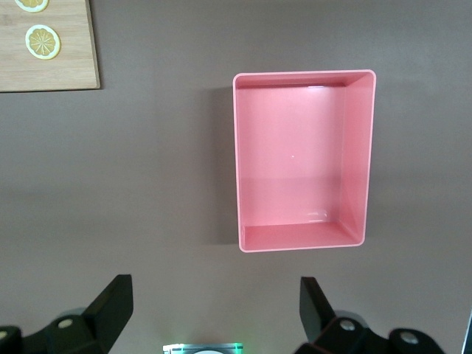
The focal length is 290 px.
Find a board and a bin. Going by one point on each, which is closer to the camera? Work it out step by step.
Board: pixel (44, 59), depth ≈ 52.4 cm
Bin: pixel (295, 163), depth ≈ 60.2 cm
Comparison: 52.4 < 60.2
Closer: board
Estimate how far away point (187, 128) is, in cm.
57.9
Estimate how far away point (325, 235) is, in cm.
57.8
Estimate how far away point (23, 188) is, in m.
0.591
